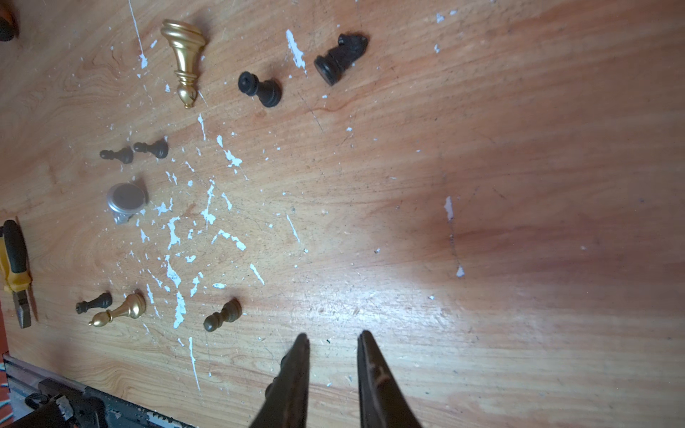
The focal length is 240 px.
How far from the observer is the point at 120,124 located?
258 mm

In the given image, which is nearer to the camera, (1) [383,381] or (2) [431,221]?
(1) [383,381]

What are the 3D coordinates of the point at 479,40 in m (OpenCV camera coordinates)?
(0.074, -0.080, 0.123)

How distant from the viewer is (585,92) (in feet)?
0.356

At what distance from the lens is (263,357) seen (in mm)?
200

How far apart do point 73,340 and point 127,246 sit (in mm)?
213

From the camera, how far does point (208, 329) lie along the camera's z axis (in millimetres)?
184

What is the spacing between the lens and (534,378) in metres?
0.125

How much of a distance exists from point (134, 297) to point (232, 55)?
25.5 cm

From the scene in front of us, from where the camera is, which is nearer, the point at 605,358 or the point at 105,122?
the point at 605,358

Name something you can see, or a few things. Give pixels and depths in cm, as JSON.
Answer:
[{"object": "black knight", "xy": [340, 56], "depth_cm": 14.3}, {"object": "toppled gold bishop", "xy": [183, 56], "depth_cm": 18.8}]

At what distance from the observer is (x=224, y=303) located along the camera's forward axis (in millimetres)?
214

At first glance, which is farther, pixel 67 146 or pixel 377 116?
pixel 67 146

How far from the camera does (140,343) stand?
0.904 feet

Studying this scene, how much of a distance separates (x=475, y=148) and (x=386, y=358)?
0.131 meters

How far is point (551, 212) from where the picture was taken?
0.382 feet

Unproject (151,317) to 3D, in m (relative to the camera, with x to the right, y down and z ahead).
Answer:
(-0.200, 0.110, 0.262)

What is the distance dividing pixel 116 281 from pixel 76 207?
115 mm
